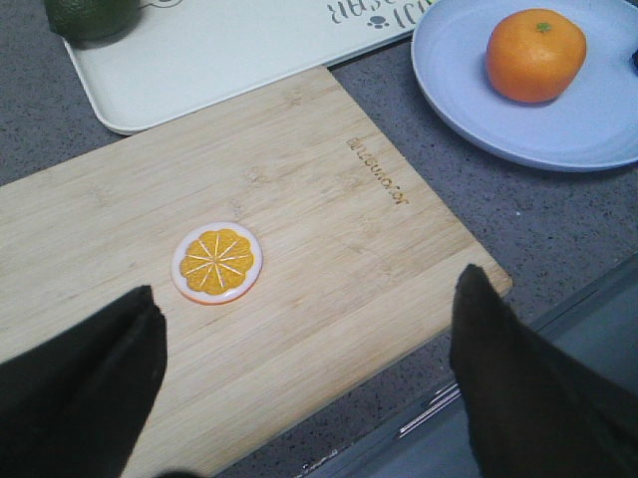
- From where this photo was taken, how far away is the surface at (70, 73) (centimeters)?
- ~43.7 cm
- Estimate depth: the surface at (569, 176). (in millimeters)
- ~373 mm
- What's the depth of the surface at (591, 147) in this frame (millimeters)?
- ~380 mm
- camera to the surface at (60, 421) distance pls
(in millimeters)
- ~73 mm
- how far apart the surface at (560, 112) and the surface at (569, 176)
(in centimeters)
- ~6.5 cm
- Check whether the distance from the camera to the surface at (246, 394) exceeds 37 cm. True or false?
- False
